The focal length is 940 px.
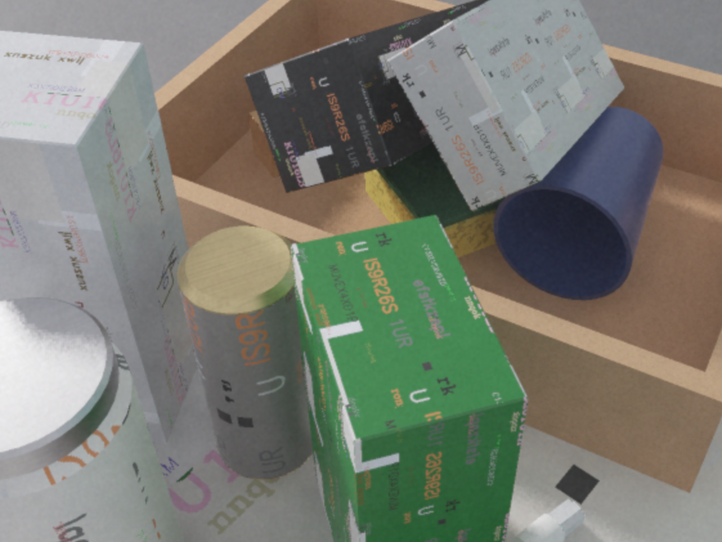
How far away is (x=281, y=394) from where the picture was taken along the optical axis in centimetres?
43.5

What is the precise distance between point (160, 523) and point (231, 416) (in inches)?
2.37

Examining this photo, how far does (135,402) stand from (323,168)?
19.2 cm

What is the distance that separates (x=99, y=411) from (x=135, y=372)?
0.120 metres

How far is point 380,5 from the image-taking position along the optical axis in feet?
2.243

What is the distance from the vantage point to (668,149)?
2.094ft

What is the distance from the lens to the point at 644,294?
1.847 feet

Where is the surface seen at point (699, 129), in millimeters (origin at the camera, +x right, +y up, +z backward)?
(225, 94, -616)

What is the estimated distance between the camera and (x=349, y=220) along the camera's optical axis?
61.6 cm

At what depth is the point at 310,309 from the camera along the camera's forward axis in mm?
341

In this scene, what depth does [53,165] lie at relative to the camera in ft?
1.211

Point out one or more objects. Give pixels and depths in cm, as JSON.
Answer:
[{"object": "box", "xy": [407, 403], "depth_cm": 31.0}, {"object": "can", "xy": [249, 349], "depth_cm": 40.6}, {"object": "plug", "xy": [548, 531], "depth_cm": 44.2}]

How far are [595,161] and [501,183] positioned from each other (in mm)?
79

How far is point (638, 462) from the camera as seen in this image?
1.557 feet

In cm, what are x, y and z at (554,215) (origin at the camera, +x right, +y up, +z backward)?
(12.2, 3.5, -59.1)
